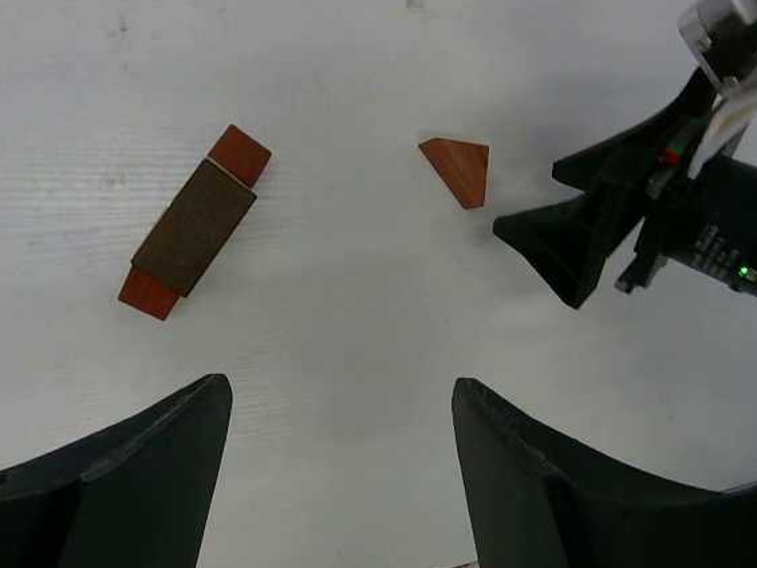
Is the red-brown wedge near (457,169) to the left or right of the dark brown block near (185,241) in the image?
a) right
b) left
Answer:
a)
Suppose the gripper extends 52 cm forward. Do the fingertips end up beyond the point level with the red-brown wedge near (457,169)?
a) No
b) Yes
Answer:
b)
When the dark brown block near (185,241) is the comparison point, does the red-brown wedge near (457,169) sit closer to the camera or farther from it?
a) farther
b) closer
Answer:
a)
